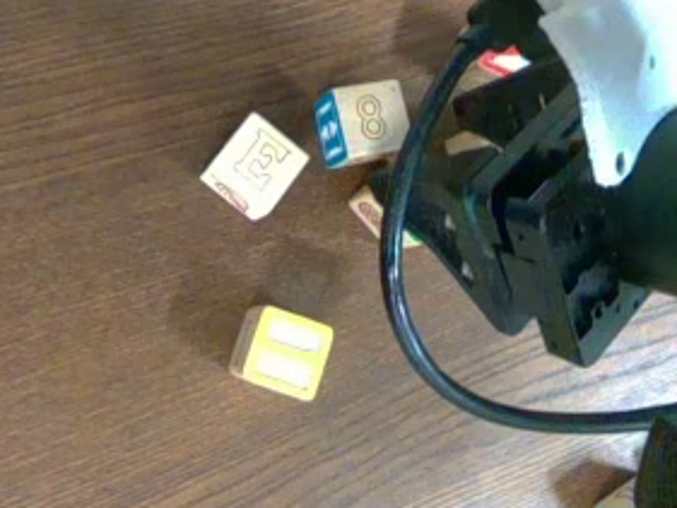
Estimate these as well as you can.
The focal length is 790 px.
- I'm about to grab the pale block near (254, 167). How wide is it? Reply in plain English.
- It measures about 0.030 meters.
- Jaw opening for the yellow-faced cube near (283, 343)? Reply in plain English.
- Something like 0.035 meters.
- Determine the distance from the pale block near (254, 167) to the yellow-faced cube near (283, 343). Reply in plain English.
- It comes to 0.071 meters.
